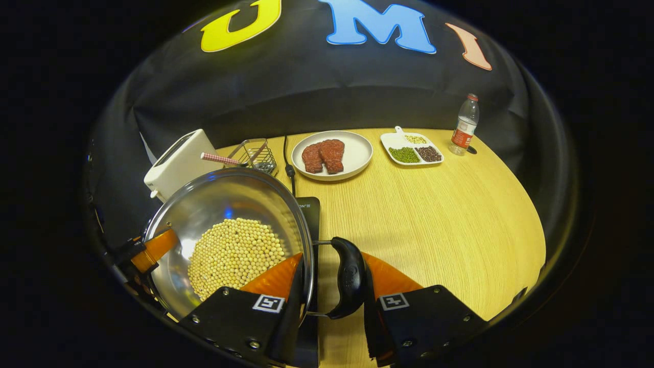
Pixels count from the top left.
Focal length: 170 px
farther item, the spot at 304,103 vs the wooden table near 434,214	spot at 304,103
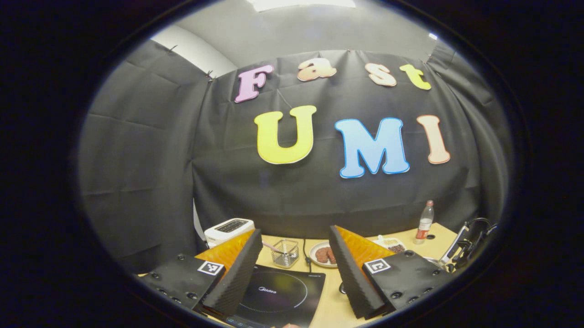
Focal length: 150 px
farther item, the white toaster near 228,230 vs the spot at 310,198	spot at 310,198
